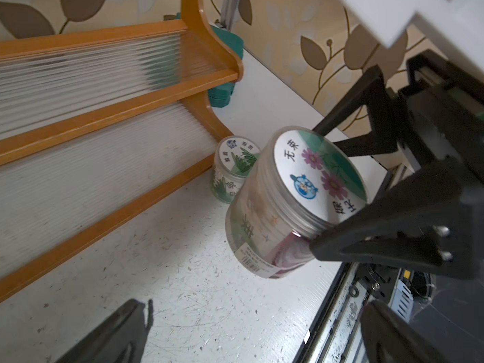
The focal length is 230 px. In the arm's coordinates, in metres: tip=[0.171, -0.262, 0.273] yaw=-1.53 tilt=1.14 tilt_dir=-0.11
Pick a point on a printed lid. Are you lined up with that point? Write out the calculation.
Printed lid: pixel (237, 151)
Going straight down, the gripper lands at: (192, 349)
Offset right in the image ≈ 0.023 m
Offset up in the image ≈ 0.250 m
Image right, in the arm's axes = (cos(yaw), sin(yaw)) = (cos(-1.53), sin(-1.53)) = (0.041, -0.999)
Image up, in the arm's axes = (-sin(yaw), cos(yaw)) = (0.999, 0.041)
Move = offset right × image right + offset up × image up = 0.023 × (0.041, -0.999) + 0.250 × (0.999, 0.041) = (0.251, -0.013) m
Target = tip + move = (0.171, -0.262) + (0.251, -0.013) = (0.422, -0.275) m
Length of the move = √(0.251² + (-0.013)²) = 0.251 m
Lined up (within 0.02 m)? 0.251 ≥ 0.02, so no
